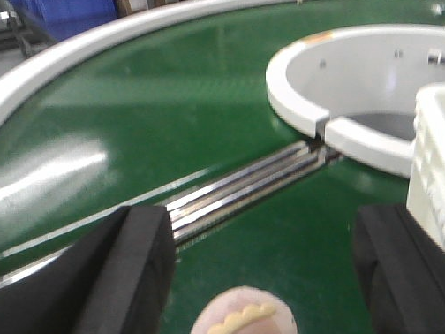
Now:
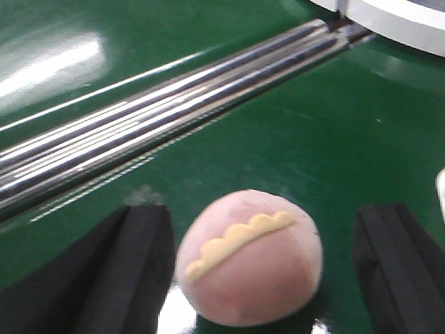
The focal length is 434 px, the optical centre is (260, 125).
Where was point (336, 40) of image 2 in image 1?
[316, 158]
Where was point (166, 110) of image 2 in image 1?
[175, 220]
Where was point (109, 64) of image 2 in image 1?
[128, 180]
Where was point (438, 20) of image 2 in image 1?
[394, 145]
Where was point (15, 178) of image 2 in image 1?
hidden
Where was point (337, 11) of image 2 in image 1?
[317, 136]
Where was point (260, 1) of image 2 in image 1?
[254, 126]
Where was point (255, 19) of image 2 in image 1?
[250, 142]
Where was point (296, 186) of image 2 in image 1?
[281, 285]
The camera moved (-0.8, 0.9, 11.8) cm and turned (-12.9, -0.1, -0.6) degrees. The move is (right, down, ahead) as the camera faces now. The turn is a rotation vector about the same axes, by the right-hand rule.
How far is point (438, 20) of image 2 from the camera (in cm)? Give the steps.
Match in image 1: (394, 145)
Lens distortion: small
With the camera's turn undone = (394, 145) rotated by (12.9, 0.1, 0.6) degrees = (397, 48)
Disparity in x = 397 - 438 = -41 px
Pixels from centre = 397 - 260 = 137 px
Depth = (focal length * move right - pixels from centre * move ahead) / disparity = (434 * (-0.8) - 137 * 11.8) / (-41) = (-347.2 - 1616.6) / (-41) = -1963.8 / (-41) = 47.9 cm
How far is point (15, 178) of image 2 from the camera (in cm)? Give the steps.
Match in image 1: hidden, so can't triangulate
Depth ~ 39.6 cm
